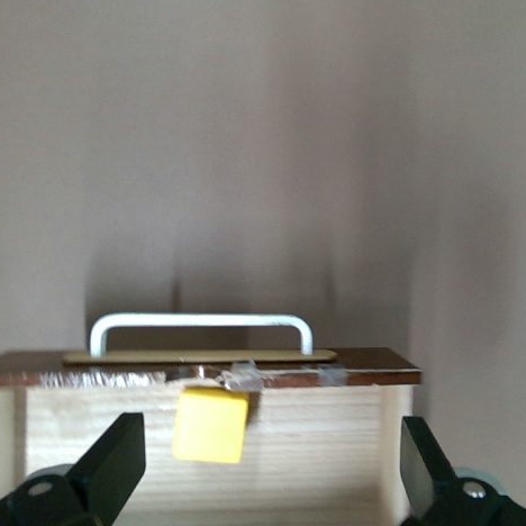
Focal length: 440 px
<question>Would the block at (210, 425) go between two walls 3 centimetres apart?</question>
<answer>no</answer>
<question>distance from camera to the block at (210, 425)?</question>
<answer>around 320 millimetres</answer>
